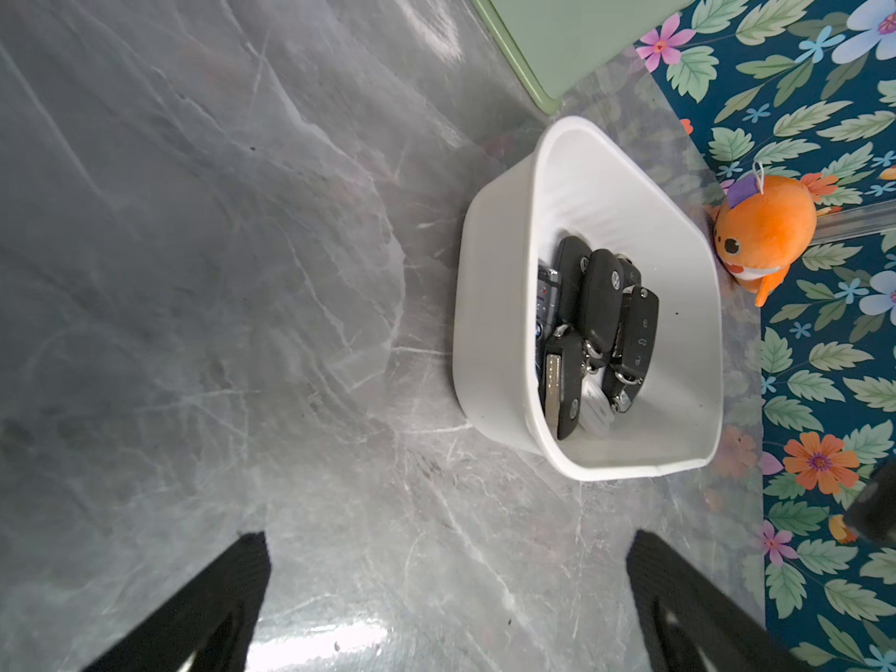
Query: How much reach is still needed along the approach axis to get level with the black car key seen at (572, 255) (cm)? No need to be exact.
Result: 19 centimeters
Query: Along the approach axis only, how far from the fingertips to the white storage box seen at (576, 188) (cm)? No need to be exact.
Result: 18 centimeters
Query: Relative to where the hand is now, is the white storage box left or right?
Result: right
Query: Need the left-right offset of the black car key seen at (572, 255) wrt the fingertips. Give it in cm. No need to be exact.
Result: right by 8 centimeters
